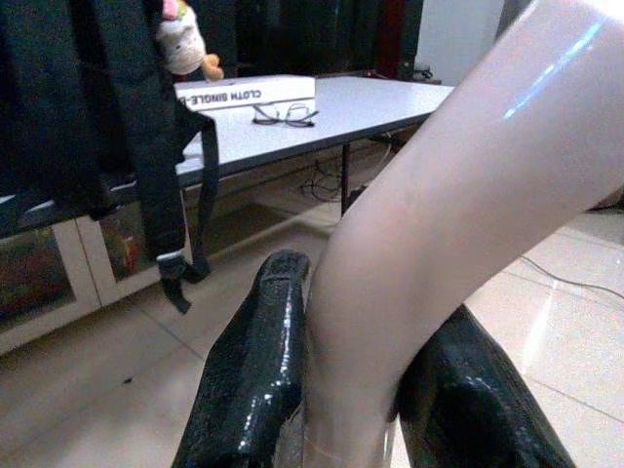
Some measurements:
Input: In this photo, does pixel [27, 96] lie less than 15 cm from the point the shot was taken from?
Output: nope
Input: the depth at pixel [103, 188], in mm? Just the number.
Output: 352
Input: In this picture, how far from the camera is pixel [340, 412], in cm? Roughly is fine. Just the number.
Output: 7
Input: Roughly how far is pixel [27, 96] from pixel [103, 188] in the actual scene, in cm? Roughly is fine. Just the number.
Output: 9
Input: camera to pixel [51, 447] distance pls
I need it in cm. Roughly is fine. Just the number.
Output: 84
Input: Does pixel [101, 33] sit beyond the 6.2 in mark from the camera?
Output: yep
